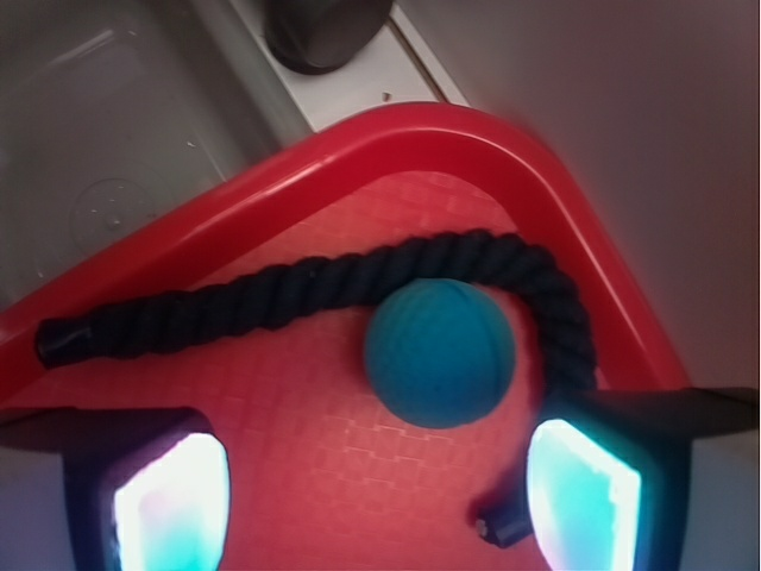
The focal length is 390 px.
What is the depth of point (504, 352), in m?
0.10
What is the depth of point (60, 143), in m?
0.17
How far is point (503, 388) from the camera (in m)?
0.10
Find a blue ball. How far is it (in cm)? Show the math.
Position in the image: (439, 352)
Opposite edges: (365, 354), (515, 354)
Apparent size = 515 - 365 = 150 px
Real size: about 4.0 cm
Distance = focal length * real size / apparent size = 390 * 4.0 / 150 = 10.4 cm
